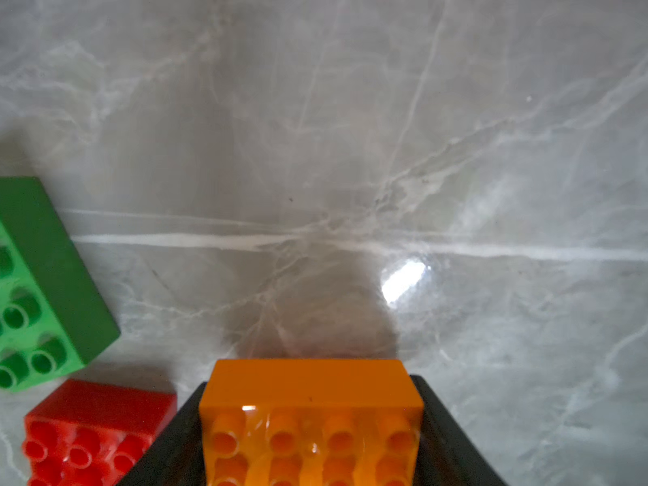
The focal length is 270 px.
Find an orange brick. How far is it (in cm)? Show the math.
Position in the image: (304, 422)
Opposite edges: (201, 422), (420, 422)
Size in pixels = 420 - 201 = 219 px
Physical size ≈ 6.2 cm
Depth = focal length * physical size / size in pixels = 270 * 6.2 / 219 = 7.6 cm
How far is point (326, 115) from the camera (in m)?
0.090
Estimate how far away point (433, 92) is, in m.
0.087
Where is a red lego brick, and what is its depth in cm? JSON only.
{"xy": [94, 426], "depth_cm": 10.0}
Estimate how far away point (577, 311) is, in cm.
10.1
